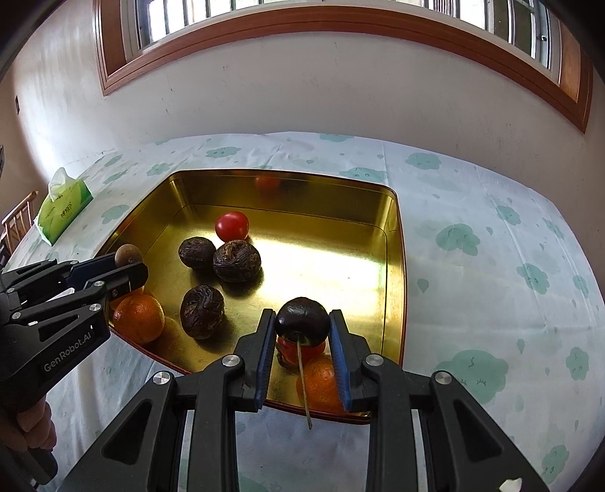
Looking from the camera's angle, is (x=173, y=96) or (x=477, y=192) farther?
(x=173, y=96)

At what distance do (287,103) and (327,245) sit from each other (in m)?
0.432

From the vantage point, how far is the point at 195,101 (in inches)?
19.23

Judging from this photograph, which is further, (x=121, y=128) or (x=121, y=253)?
(x=121, y=128)

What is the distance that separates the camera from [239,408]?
0.211 feet

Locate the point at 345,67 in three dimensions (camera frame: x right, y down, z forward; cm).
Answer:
(9.3, -40.0, 36.4)

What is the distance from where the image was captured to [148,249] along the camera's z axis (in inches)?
8.36

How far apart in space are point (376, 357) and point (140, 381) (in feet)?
0.548

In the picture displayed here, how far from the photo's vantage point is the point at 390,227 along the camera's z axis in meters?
0.192

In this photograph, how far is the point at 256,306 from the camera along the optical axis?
0.171 metres

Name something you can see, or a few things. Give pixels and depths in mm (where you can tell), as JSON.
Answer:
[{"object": "thin stem", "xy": [302, 372]}, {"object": "small red tomato", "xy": [312, 349]}, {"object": "tray", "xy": [393, 265]}, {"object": "orange", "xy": [321, 382], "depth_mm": 99}]

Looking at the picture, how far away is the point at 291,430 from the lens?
11.3cm

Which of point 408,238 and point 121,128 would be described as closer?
point 408,238

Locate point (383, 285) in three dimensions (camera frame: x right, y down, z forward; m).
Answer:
(0.066, 0.023, 0.179)

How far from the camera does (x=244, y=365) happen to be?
7.7cm

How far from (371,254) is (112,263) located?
22.0 cm

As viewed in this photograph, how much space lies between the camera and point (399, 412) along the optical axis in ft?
0.169

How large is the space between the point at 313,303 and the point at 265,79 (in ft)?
1.777
